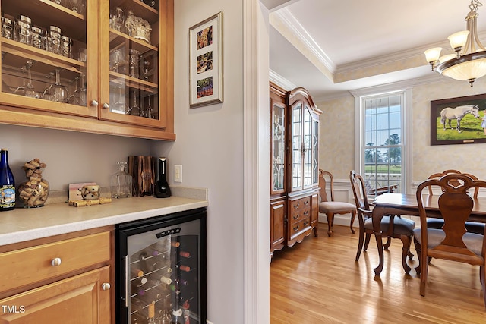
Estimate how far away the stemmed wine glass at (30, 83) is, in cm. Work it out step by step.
Opposite edges: (27, 61), (36, 98)
True size ≈ 19.3 cm
Size in the image = sqrt((36 - 27)^2 + (98 - 61)^2) = 38 px
Focal length ≈ 230 px
Distance = focal length * true size / size in the image = 230 * 19.3 / 38 = 116.8 cm
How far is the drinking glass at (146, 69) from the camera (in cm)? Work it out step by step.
Opposite edges: (146, 60), (146, 80)
True size ≈ 13.9 cm
Size in the image = 80 - 60 = 20 px
Distance = focal length * true size / size in the image = 230 * 13.9 / 20 = 159.8 cm
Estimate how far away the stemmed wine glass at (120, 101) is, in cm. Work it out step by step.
Opposite edges: (120, 85), (120, 113)
True size ≈ 17.8 cm
Size in the image = 113 - 85 = 28 px
Distance = focal length * true size / size in the image = 230 * 17.8 / 28 = 146.2 cm
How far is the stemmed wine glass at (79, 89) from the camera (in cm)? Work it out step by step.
Opposite edges: (82, 74), (76, 104)
True size ≈ 17.2 cm
Size in the image = sqrt((82 - 76)^2 + (104 - 74)^2) = 31 px
Distance = focal length * true size / size in the image = 230 * 17.2 / 31 = 127.6 cm
